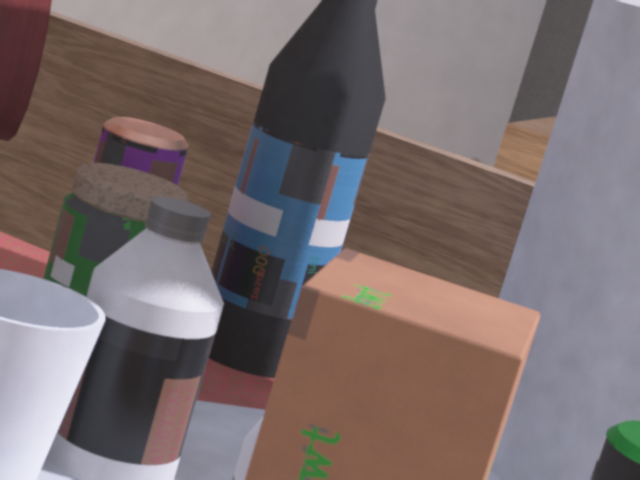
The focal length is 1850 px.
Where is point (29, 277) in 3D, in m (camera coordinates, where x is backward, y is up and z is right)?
(-0.890, -0.018, -0.140)

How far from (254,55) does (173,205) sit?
136.99 inches

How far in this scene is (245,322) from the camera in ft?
3.778

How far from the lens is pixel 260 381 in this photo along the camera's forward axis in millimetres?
1150

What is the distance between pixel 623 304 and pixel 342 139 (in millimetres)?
222

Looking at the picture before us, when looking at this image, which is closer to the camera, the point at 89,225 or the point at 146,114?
the point at 89,225

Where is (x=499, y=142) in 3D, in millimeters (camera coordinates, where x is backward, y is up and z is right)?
(-4879, 258, 474)

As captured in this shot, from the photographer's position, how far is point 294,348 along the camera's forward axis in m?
0.581

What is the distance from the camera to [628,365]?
982 mm

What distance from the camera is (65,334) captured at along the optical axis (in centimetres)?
82.7

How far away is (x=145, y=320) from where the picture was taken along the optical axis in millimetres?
876

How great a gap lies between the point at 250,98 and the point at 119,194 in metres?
0.384

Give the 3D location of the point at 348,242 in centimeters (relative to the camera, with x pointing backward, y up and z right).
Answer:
(-137.0, -0.2, 2.1)

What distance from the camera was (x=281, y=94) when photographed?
1.129 meters

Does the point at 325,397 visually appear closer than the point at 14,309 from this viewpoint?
Yes

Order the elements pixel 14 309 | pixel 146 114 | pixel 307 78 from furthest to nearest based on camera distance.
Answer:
pixel 146 114, pixel 307 78, pixel 14 309

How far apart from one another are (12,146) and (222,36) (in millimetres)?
2835

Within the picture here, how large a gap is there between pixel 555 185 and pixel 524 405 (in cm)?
12.9

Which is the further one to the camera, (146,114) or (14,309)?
(146,114)

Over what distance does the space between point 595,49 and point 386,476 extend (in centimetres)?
53.2

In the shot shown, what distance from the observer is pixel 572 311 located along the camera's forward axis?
1.039m

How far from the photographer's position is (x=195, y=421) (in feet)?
3.360

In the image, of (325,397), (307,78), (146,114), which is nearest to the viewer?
(325,397)
